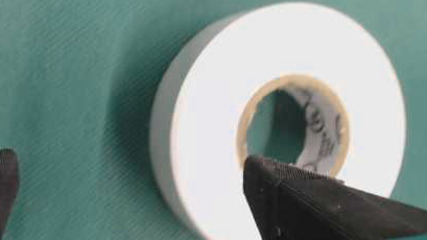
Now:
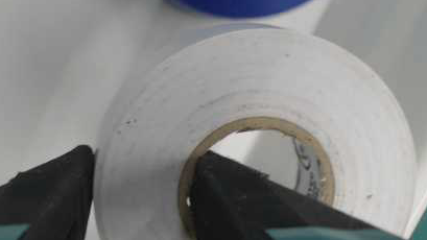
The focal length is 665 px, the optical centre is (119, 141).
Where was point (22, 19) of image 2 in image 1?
out of view
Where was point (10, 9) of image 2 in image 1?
out of view
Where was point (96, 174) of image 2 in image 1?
moved
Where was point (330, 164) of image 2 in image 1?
moved
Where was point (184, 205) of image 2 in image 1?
moved
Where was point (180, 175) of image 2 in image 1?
moved
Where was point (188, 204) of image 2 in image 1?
moved
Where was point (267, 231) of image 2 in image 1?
on the gripper
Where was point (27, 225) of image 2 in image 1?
on the gripper
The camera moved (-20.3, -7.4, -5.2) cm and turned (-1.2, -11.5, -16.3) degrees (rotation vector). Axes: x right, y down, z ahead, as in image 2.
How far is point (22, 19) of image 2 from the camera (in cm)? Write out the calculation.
In image 1: out of view, so can't triangulate
Estimated depth ≈ 20.5 cm
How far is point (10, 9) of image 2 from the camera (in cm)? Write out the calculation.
In image 1: out of view, so can't triangulate
Estimated depth ≈ 20.4 cm
